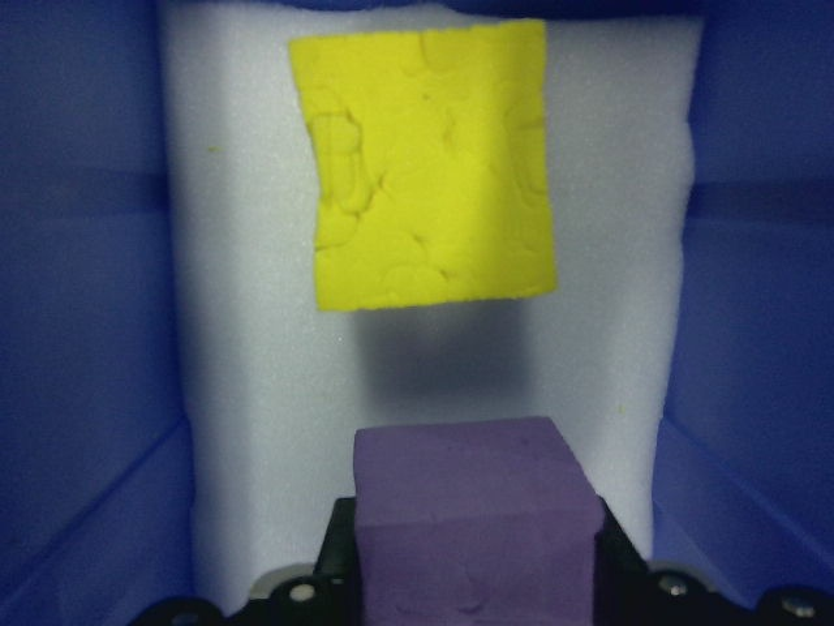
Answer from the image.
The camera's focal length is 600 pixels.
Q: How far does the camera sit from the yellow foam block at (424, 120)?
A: About 5.5 in
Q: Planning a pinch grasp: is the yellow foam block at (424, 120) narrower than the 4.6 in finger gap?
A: Yes
